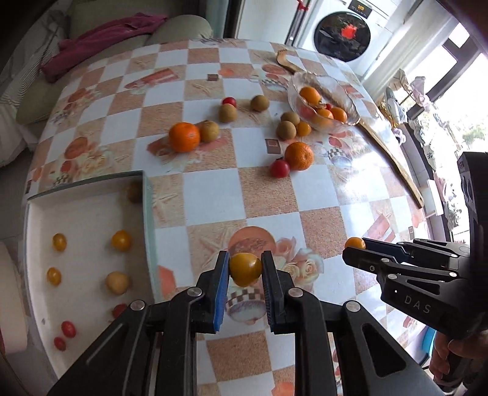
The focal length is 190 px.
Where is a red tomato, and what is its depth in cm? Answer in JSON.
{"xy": [280, 168], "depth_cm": 21.6}
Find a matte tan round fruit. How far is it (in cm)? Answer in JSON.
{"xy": [285, 129], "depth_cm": 23.4}
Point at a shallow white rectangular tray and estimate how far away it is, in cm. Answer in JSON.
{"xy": [87, 210], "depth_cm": 17.0}
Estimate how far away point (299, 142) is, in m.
0.218
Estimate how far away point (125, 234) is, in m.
0.162
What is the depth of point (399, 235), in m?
0.246
